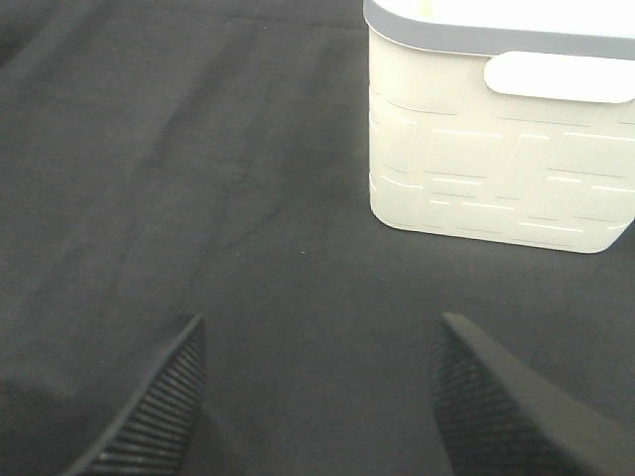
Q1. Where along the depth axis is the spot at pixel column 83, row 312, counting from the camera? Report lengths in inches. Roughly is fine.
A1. Roughly 16 in from the viewpoint.

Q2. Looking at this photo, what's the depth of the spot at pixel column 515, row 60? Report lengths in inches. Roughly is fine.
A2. Roughly 11 in.

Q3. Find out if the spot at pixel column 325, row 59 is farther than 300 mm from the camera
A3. Yes.

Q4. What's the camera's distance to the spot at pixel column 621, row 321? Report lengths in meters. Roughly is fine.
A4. Somewhere near 0.40 m.

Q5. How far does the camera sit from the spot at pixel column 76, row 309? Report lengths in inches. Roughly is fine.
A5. Depth: 16 in.

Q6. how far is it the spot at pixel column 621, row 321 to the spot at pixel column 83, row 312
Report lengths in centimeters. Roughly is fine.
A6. Somewhere around 43 cm.

